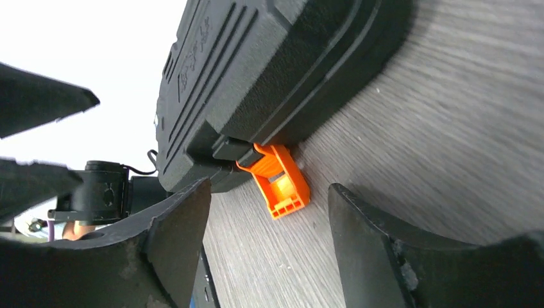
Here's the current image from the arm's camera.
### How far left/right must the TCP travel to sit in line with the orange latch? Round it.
right 1 centimetre

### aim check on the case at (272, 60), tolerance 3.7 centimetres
no

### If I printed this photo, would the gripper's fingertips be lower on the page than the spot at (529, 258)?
no

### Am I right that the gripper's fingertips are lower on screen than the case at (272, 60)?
yes

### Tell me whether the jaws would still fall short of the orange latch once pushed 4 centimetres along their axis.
no

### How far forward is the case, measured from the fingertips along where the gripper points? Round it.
around 2 centimetres

